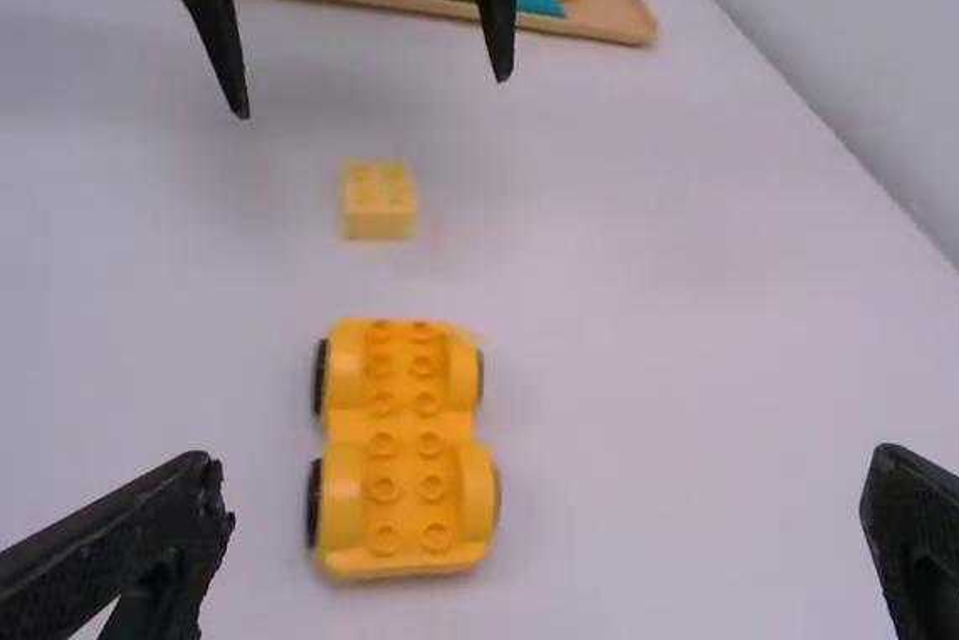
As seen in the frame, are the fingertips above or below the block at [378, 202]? below
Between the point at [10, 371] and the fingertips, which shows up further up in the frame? the point at [10, 371]
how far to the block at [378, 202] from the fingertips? 9.1 inches
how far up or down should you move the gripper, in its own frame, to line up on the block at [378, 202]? 1.7 inches down
